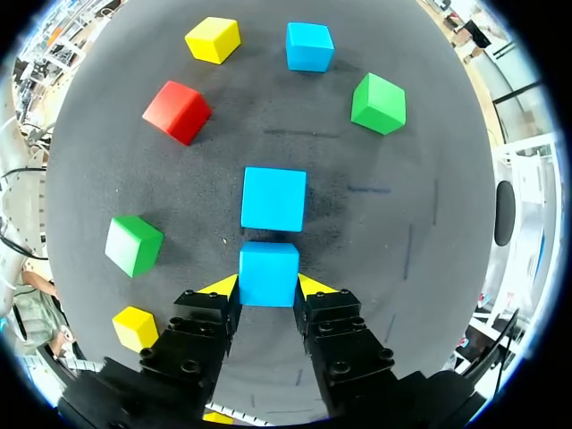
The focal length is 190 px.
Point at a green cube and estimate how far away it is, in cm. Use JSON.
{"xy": [135, 246], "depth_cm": 9.0}
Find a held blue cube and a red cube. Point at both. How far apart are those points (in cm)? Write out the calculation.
Held blue cube: at (269, 271), depth ≈ 8.6 cm
Red cube: at (177, 111), depth ≈ 8.9 cm
Gap in the image plane ≈ 10.2 cm
Depth gap = 8.9 - 8.6 = 0.3 cm
Straight-line distance = √(gap in the image plane² + depth gap²) = √(10.2² + 0.3²) = 10.2 cm
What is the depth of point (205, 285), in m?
0.120
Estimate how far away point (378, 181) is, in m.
0.119
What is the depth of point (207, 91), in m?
0.117
